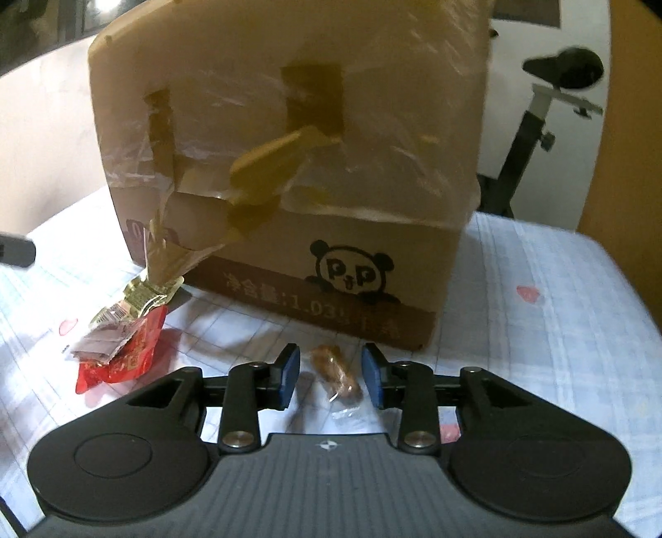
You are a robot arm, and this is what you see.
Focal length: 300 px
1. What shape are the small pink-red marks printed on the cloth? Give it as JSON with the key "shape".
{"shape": "heart"}
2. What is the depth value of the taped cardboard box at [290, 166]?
13 centimetres
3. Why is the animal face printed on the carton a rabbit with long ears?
It isn't a rabbit; the printed face is a panda with round ears.
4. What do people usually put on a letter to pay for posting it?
A postage stamp
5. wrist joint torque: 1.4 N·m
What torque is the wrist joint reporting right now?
The wrist joint is reporting a torque of 1.4 N·m.
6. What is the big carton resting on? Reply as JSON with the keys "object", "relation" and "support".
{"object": "cardboard box", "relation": "on", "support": "checked cloth"}
